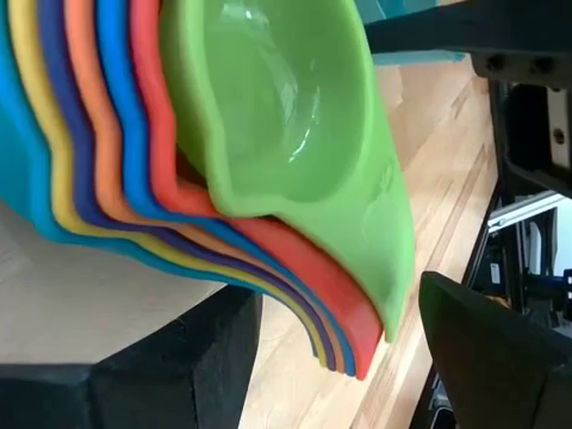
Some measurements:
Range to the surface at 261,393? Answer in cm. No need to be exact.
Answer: 18 centimetres from the camera.
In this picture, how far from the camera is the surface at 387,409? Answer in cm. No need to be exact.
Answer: 28 centimetres or so.
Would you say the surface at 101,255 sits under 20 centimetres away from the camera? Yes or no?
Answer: yes
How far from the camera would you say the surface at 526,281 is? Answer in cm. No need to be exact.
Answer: 69 centimetres from the camera.
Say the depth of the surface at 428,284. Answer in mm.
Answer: About 98 millimetres from the camera.
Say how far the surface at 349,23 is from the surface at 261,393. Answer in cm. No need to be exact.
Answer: approx 16 centimetres
